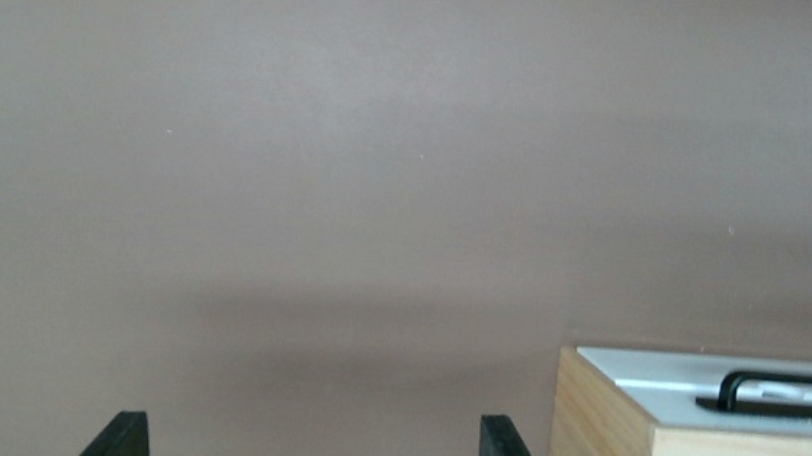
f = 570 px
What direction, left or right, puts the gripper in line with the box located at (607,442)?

The answer is right.

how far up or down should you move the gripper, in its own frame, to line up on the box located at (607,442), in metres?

It's 0.173 m down.

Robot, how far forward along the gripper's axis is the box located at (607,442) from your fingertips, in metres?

It's 0.327 m.

